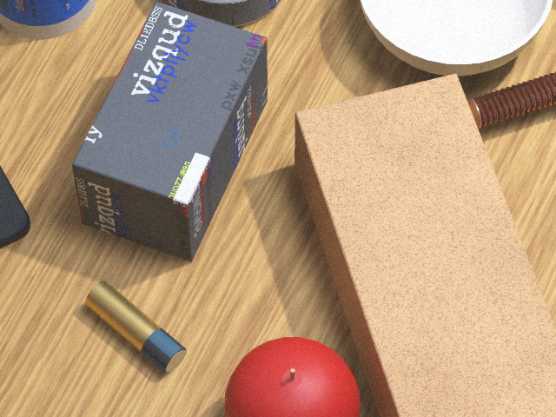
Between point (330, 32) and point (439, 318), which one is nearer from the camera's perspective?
point (439, 318)

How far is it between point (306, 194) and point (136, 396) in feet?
0.54

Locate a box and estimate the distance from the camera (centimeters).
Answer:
(172,130), 120.0 centimeters

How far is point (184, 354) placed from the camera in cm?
120.0

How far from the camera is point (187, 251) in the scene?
122.8 centimetres

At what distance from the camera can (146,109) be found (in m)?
1.21

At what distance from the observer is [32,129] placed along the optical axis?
128.4 cm

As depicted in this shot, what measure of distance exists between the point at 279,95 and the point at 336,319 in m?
0.16

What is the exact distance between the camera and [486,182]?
1195 millimetres

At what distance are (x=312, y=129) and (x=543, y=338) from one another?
185mm

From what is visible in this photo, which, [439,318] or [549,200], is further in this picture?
[549,200]

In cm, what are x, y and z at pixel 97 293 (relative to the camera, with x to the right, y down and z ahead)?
(-10.4, 4.9, 120.8)

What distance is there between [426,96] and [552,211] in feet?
0.35

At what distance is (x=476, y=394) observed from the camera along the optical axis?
3.708 feet

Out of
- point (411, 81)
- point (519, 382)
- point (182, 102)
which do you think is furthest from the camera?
point (411, 81)

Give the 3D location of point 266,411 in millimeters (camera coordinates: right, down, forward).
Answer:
(-6, 109, 1122)

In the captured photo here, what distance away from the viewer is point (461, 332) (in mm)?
1149

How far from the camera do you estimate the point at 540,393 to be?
1.13 m
